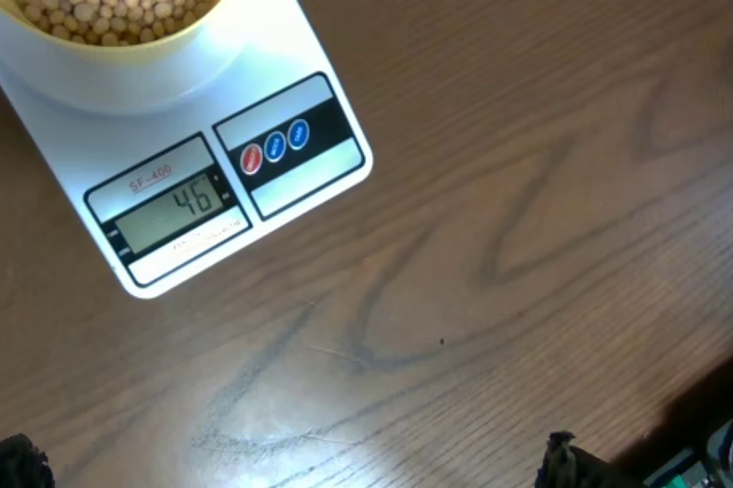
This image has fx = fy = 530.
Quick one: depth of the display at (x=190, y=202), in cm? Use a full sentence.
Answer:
In camera coordinates, the display at (x=190, y=202) has a depth of 27.1 cm.
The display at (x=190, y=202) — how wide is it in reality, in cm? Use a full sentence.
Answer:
Measured across, the display at (x=190, y=202) comes to 2.0 cm.
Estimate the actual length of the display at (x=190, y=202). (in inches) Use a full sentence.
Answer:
The true length of the display at (x=190, y=202), not its pixel size, is 2.0 in.
